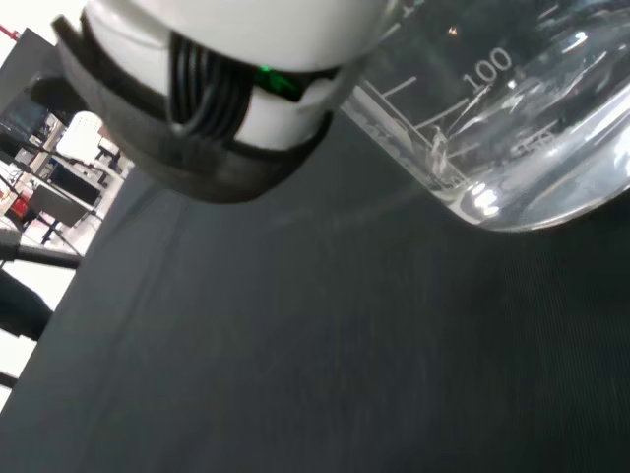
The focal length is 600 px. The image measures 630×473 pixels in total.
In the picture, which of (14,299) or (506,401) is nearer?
(506,401)

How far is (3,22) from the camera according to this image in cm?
465.7

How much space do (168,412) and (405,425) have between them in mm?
148

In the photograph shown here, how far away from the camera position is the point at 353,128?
11.25 inches

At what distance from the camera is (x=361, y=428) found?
0.545 ft

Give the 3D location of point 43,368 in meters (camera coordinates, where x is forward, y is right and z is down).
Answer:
(0.514, -0.232, 0.111)

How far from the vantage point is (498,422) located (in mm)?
133

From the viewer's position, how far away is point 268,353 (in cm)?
23.0

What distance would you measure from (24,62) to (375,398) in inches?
260.65

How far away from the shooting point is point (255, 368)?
23.1cm

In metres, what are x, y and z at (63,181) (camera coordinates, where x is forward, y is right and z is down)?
(5.950, -2.494, -0.546)

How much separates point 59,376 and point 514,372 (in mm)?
404

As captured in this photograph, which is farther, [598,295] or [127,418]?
[127,418]

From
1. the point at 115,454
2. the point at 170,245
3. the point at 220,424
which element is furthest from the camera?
the point at 170,245

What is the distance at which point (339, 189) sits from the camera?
0.260 m

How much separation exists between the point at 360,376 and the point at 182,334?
15.6cm

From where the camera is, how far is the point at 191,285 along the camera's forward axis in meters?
0.342

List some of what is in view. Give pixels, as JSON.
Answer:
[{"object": "gripped beaker", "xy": [503, 128]}]
